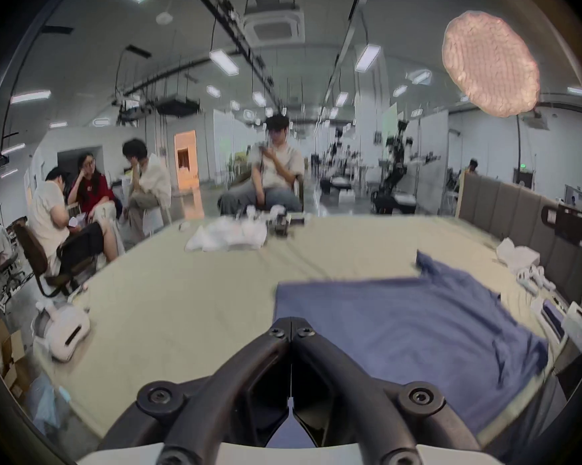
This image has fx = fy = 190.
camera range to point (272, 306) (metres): 0.42
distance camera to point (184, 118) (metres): 5.68
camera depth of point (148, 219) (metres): 1.71
